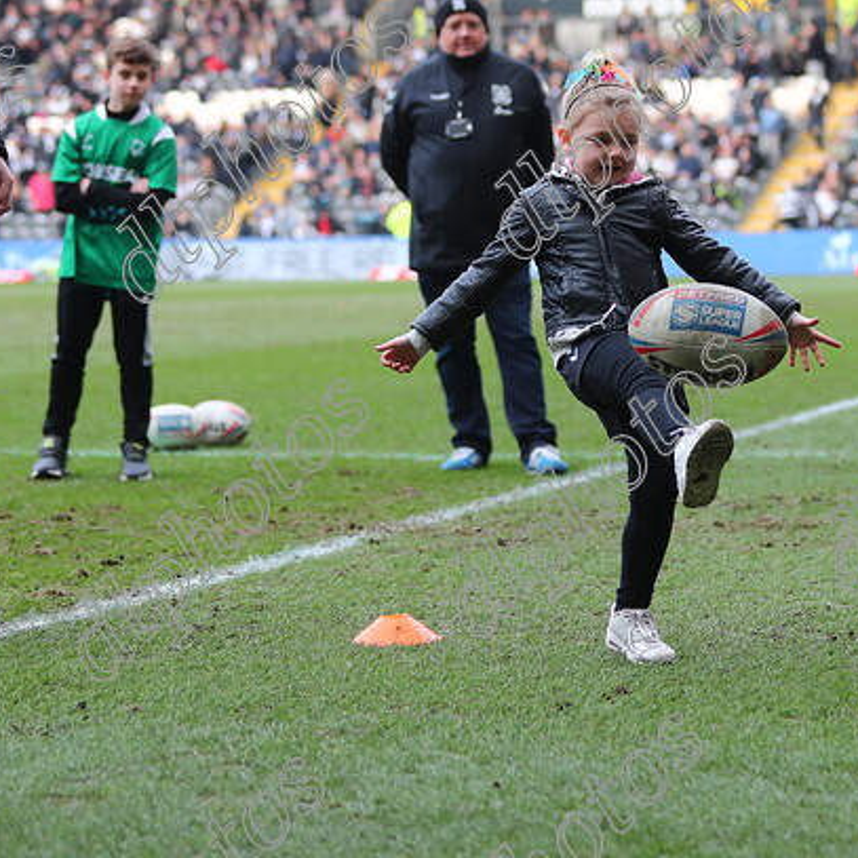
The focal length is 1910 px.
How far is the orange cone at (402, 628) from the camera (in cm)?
461.7
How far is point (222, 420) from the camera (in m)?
9.180
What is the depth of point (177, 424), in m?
9.086
